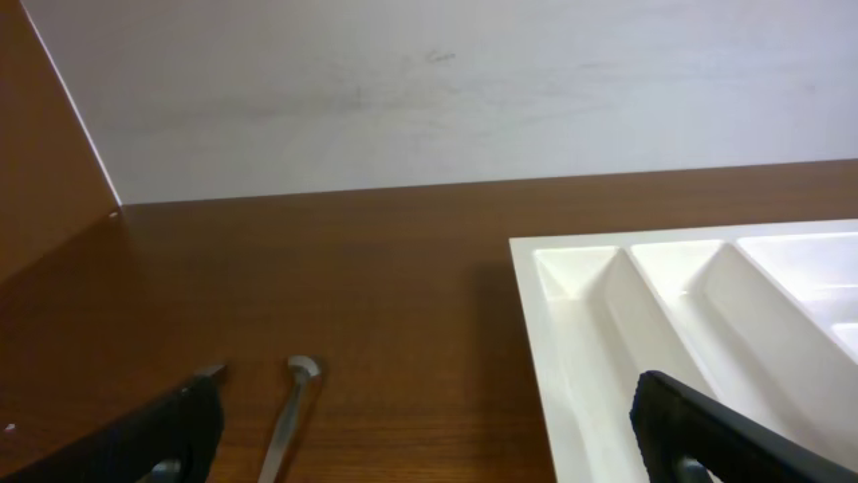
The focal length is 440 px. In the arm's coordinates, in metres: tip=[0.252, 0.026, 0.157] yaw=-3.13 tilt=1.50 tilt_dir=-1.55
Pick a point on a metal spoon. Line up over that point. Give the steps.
Metal spoon: pixel (304, 368)
Going straight down, the gripper lands: below the image
Offset right in the image ~ -0.112 m
Offset up in the image ~ 0.175 m
Image right, in the arm's axes = (cos(yaw), sin(yaw)) = (cos(-3.13), sin(-3.13)) = (-1.000, -0.012)
Image up, in the arm's axes = (-sin(yaw), cos(yaw)) = (0.012, -1.000)
Move = offset right * image right + offset up * image up = -0.112 * (-1.000, -0.012) + 0.175 * (0.012, -1.000) = (0.114, -0.174) m
Goal = tip + move = (0.252, 0.026) + (0.114, -0.174) = (0.366, -0.148) m
Length of the move = sqrt(0.114**2 + (-0.174)**2) = 0.208 m
Lined up before the move (within 0.02 m)? 0.208 >= 0.02, so no
